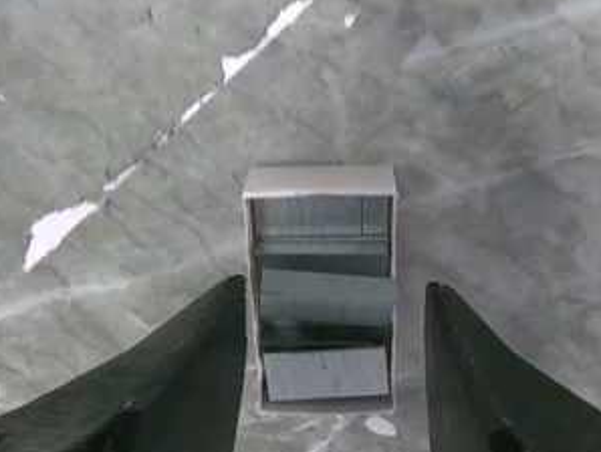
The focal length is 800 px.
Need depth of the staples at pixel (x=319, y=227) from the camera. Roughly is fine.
6 in
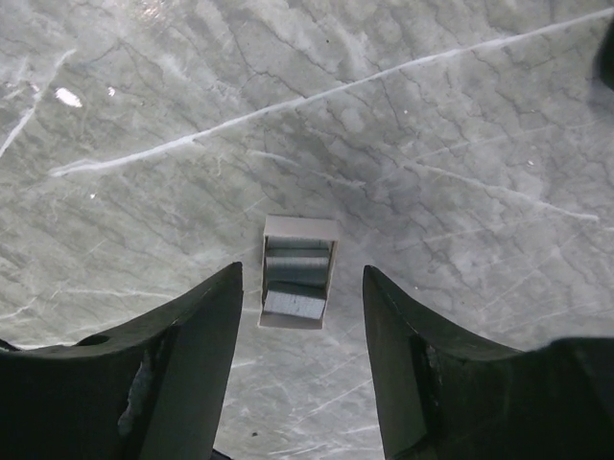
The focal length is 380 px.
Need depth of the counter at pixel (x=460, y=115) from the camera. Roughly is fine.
5 in
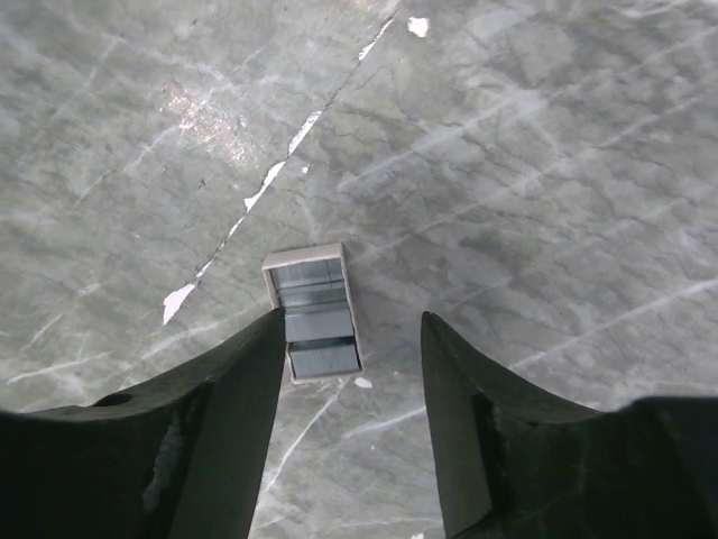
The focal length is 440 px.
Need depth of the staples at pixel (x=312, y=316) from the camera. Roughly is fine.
7 in
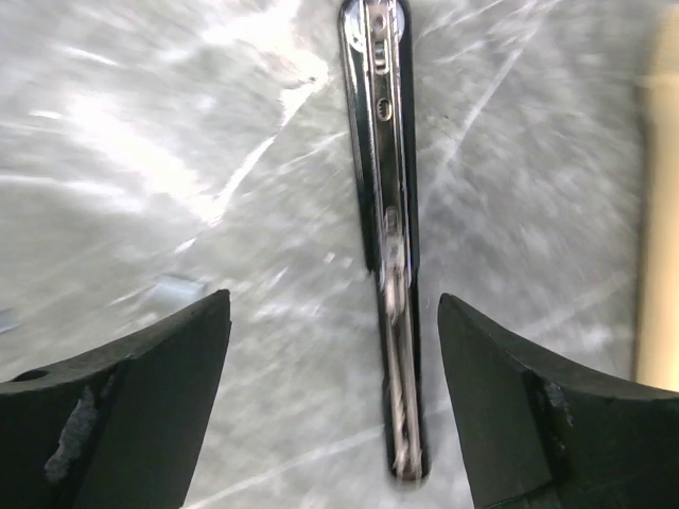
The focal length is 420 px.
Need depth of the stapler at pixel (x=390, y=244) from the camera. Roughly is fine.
9 in
